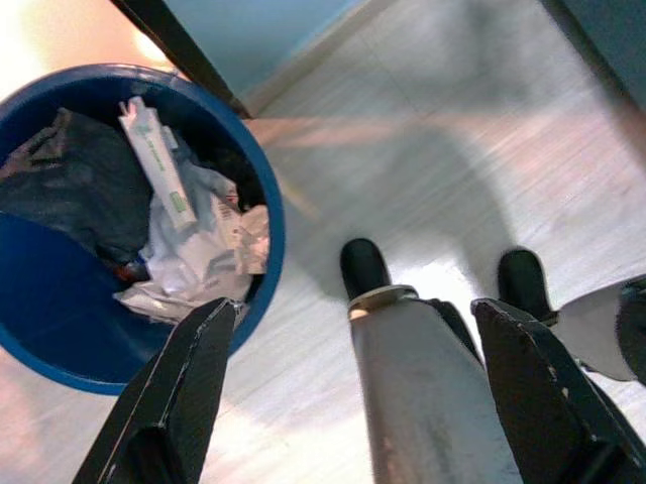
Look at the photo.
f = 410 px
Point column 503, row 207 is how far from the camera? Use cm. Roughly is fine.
~65 centimetres
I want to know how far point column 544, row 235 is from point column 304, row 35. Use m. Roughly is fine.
~0.47 metres
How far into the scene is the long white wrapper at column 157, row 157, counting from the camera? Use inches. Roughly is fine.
~16 inches
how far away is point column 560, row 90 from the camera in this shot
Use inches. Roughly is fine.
~26 inches
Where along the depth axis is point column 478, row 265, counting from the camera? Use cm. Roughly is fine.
~65 centimetres
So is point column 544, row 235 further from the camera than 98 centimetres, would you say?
no
